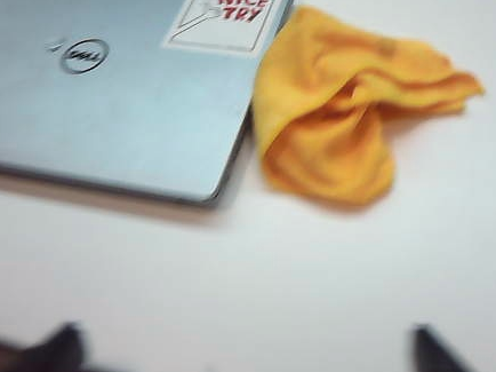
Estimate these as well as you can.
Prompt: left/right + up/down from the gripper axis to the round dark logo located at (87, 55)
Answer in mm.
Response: 183 mm left; 94 mm down

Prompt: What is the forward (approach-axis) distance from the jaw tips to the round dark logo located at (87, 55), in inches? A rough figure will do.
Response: 14 in

